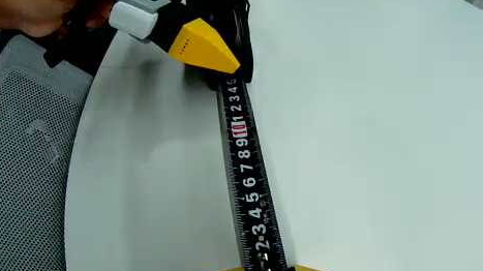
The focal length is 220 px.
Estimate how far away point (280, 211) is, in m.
0.14
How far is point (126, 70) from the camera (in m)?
0.20
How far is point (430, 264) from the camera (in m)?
0.11
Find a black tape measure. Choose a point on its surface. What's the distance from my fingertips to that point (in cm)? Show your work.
Where the fingertips would meet: pixel (277, 258), depth ~ 12.5 cm
Black tape measure: pixel (262, 249), depth ~ 10.8 cm
Forward = object depth - fingertip depth = 10.8 - 12.5 = -1.7 cm
Right of the fingertips ~ -0.9 cm
Down from the fingertips ~ -1.4 cm
Distance = sqrt(forward**2 + right**2 + down**2) = sqrt((-1.7)**2 + (-0.9)**2 + (-1.4)**2) = 2.4 cm
